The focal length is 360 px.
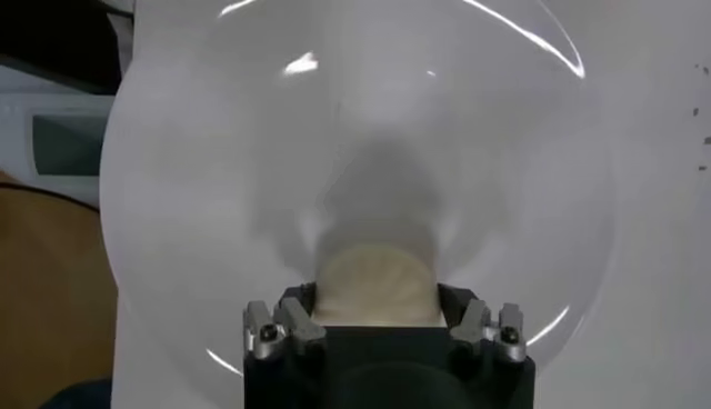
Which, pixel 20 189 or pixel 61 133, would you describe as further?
pixel 20 189

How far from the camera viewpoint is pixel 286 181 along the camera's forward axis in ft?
0.798

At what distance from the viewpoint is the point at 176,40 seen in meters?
0.222

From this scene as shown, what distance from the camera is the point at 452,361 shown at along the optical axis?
5.76 inches

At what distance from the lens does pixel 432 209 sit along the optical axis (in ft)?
0.804

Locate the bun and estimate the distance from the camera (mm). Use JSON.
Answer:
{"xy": [377, 283], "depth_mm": 228}

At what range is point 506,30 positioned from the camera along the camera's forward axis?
235 mm

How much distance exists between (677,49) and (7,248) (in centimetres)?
139.7

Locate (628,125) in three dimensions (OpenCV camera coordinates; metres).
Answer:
(0.189, -0.057, 0.253)

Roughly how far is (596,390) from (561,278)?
8.3 cm

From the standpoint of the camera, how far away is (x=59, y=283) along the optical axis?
0.975 meters

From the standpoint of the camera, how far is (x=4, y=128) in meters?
0.745

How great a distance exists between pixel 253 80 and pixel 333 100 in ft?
0.177

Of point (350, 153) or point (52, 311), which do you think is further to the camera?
point (52, 311)

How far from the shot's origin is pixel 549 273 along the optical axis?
0.240 m

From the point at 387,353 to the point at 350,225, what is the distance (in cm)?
10.8

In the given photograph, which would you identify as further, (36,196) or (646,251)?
(36,196)

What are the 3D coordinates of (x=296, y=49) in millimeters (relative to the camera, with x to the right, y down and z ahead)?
(-42, -104, 241)
